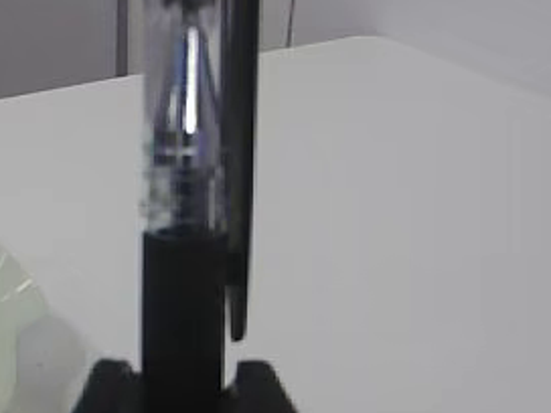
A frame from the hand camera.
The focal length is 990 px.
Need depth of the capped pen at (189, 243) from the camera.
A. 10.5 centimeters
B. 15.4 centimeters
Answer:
A. 10.5 centimeters
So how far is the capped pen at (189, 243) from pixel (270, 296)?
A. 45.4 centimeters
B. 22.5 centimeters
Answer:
A. 45.4 centimeters
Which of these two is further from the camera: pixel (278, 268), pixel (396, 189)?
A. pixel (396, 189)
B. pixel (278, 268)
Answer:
A. pixel (396, 189)
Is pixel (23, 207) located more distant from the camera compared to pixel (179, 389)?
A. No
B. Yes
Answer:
B. Yes
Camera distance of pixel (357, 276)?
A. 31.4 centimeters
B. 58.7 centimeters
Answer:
B. 58.7 centimeters
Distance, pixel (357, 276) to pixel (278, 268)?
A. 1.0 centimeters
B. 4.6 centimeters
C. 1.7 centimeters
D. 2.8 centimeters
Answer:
B. 4.6 centimeters
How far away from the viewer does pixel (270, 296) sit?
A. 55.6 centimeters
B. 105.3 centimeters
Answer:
A. 55.6 centimeters
